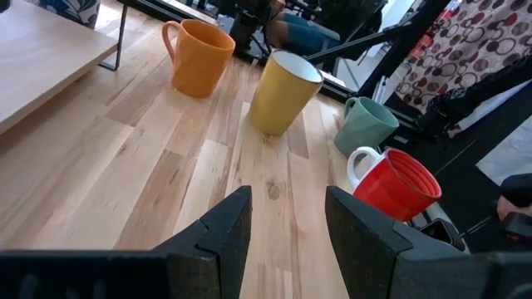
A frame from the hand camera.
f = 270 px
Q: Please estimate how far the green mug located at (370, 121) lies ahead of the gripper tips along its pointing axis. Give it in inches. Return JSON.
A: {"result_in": 14.6}
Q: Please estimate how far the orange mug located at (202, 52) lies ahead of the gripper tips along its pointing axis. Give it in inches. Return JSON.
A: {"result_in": 12.8}
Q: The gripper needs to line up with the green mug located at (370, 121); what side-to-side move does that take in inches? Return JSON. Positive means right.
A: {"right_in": 6.7}
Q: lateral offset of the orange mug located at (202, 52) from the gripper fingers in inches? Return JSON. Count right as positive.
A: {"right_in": -4.2}
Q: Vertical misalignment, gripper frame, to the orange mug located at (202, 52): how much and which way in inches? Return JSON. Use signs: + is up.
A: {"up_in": 2.3}
